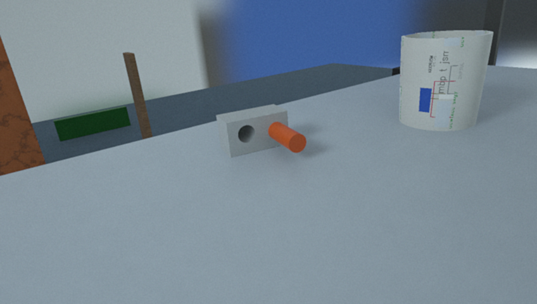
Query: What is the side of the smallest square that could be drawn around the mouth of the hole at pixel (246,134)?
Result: ~2.1 centimeters
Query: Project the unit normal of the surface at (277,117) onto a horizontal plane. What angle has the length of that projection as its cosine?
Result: ~0°
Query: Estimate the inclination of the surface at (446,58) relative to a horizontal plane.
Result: ~89°
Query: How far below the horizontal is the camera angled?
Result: ~22°
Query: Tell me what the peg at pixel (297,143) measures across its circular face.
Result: ~2.1 centimeters
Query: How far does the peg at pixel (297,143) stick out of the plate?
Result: ~5.2 centimeters
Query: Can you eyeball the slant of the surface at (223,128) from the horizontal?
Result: ~89°
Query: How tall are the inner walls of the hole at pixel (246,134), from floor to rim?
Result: ~3.2 centimeters
